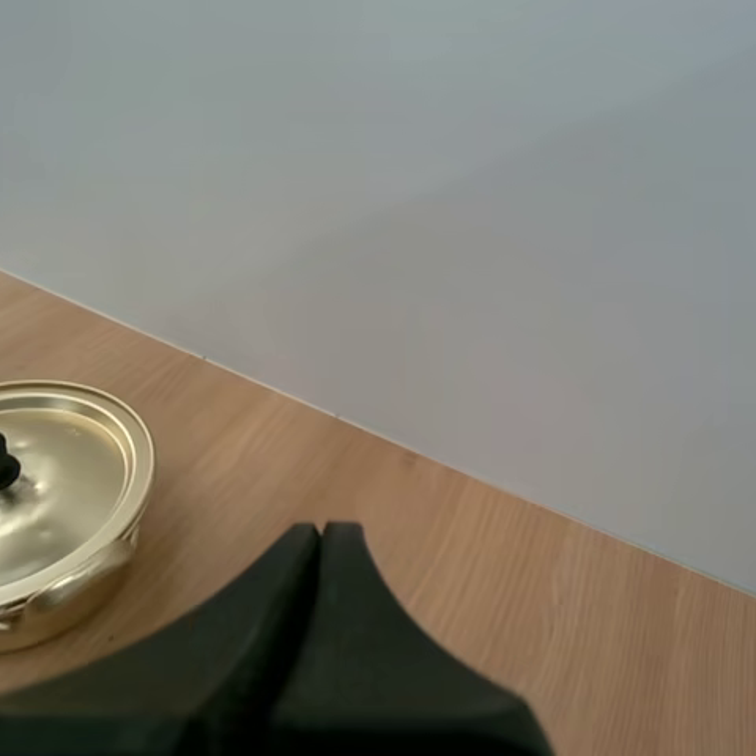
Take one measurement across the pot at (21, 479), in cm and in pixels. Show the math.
Actual size ≈ 16.3 cm
Edges: (20, 381), (20, 648)
Apparent size = 648 − 381 = 267 px
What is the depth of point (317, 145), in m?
0.378
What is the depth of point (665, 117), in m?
0.288
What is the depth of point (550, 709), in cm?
35.0
